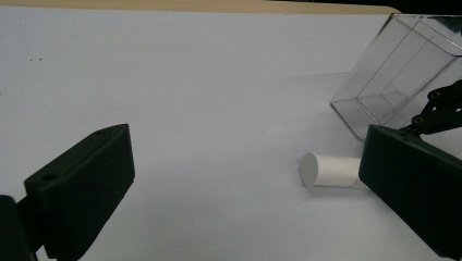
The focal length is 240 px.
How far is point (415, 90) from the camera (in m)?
0.181
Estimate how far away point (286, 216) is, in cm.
17.1
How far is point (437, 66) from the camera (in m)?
0.164
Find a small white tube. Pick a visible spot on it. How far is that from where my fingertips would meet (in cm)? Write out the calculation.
Where the fingertips would meet: pixel (252, 144), depth ≈ 11.2 cm
Small white tube: pixel (326, 171), depth ≈ 17.6 cm
Ahead = object depth - fingertip depth = 17.6 - 11.2 = 6.4 cm
Right of the fingertips ≈ 6.1 cm
Down from the fingertips ≈ 2.4 cm
Total distance = sqrt(ahead^2 + right^2 + down^2) = sqrt(6.4^2 + 6.1^2 + 2.4^2) = 9.2 cm
